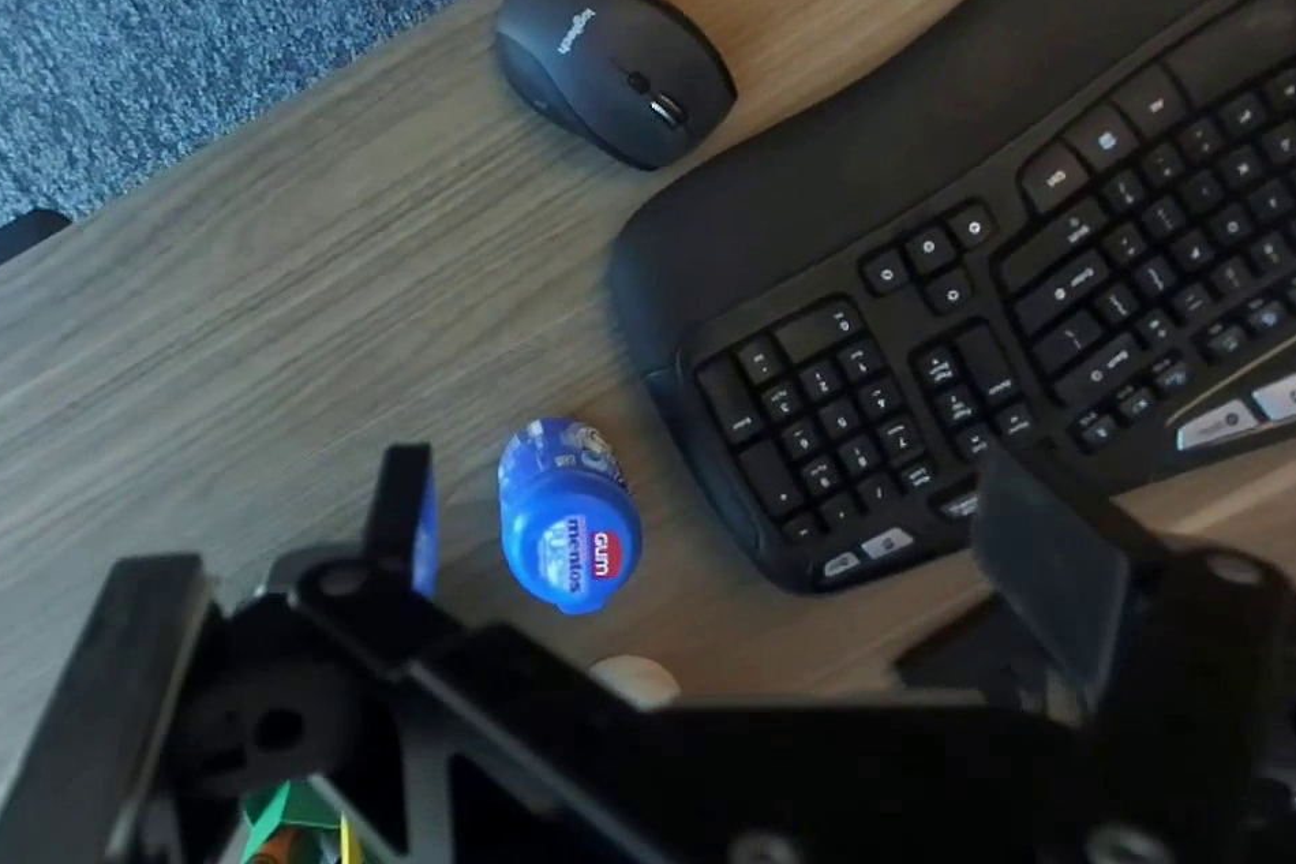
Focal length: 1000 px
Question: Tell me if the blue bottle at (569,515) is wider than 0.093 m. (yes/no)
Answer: No.

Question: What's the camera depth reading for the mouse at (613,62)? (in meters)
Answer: 0.409 m.

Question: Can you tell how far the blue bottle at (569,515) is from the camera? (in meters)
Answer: 0.390 m.

